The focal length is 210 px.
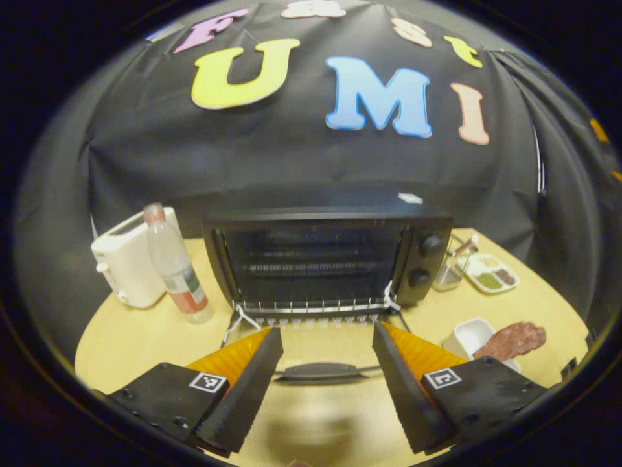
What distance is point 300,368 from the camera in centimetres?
22.2

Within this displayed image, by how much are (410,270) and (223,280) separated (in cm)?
28.0

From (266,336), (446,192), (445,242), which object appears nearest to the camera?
(266,336)

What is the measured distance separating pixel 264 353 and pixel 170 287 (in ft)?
0.797

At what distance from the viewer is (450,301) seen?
323 mm

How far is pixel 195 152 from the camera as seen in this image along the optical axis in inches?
19.43

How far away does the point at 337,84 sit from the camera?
43.8 centimetres

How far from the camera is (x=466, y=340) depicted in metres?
0.218

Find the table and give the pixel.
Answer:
(134, 335)

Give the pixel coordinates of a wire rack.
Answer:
(312, 305)

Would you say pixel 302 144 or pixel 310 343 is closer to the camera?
pixel 310 343

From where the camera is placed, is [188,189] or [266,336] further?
[188,189]

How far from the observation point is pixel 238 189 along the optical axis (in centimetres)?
56.4

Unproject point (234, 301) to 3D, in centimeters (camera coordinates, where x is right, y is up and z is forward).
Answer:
(-12.6, -12.4, 30.3)

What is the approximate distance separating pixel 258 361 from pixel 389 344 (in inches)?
3.05

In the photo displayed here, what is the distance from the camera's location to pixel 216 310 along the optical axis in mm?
338

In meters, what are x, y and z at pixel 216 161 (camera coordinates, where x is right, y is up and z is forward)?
(-0.274, 0.232, 0.518)

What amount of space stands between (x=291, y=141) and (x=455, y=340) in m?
0.611

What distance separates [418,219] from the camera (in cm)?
24.5
